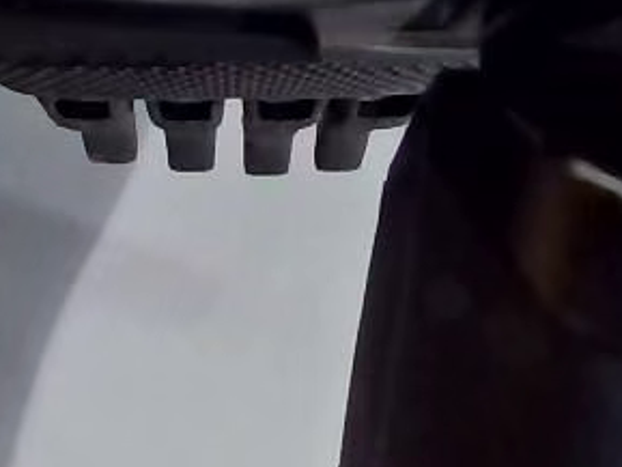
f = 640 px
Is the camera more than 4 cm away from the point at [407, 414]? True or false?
true

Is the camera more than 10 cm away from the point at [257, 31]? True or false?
false

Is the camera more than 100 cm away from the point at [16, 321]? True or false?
false

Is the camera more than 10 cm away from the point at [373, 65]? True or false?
false

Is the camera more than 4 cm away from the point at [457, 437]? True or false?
true

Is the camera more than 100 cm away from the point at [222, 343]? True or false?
false

